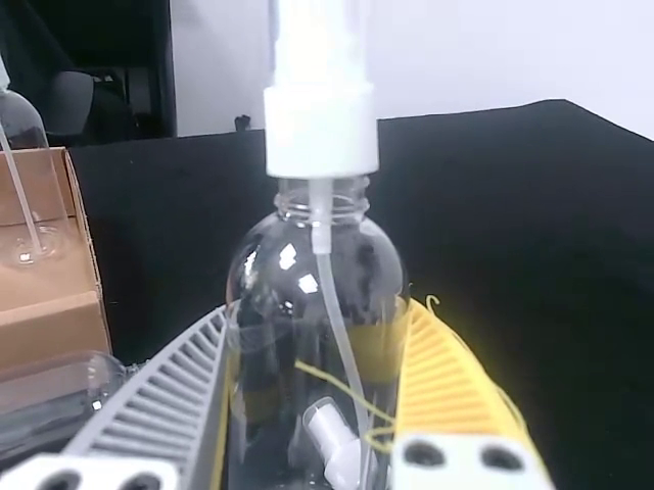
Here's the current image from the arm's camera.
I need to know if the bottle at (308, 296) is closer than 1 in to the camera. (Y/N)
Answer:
N
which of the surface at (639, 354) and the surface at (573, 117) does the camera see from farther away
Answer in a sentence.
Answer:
Between the surface at (639, 354) and the surface at (573, 117), the greater distance from the camera belongs to the surface at (573, 117).
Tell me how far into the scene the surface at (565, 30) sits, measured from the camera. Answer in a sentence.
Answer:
The depth of the surface at (565, 30) is 27.7 in.
